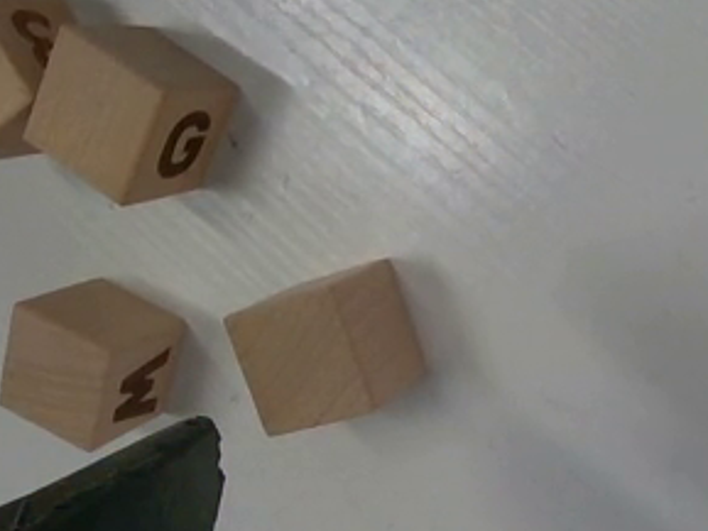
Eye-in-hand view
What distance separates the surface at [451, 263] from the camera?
0.227 meters.

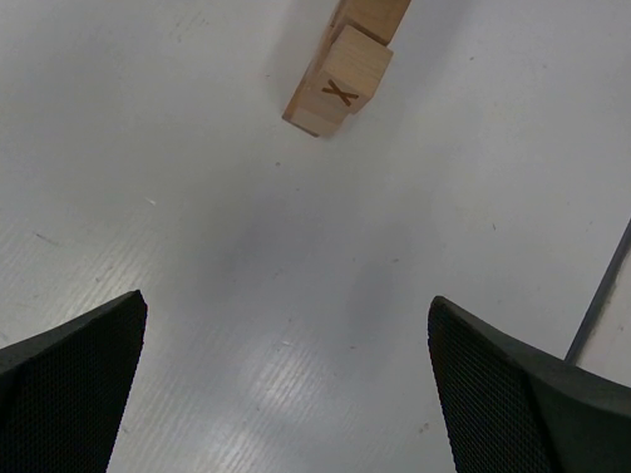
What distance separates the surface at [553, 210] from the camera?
0.409 meters.

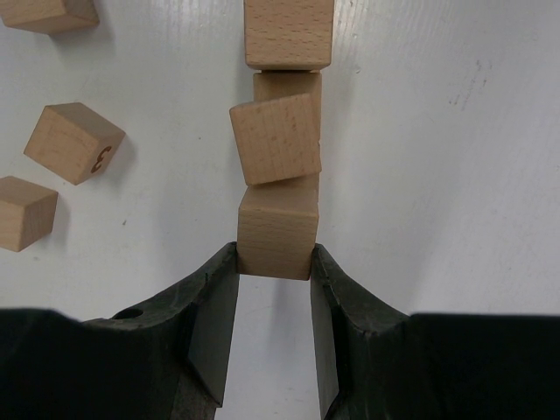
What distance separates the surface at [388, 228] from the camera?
0.220 meters.

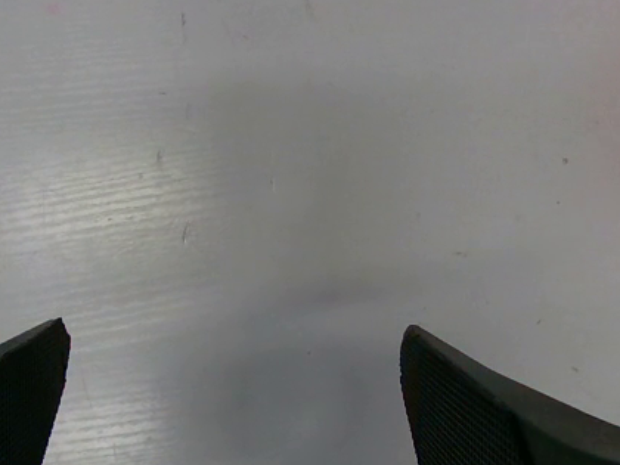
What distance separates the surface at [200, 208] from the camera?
0.286 meters.

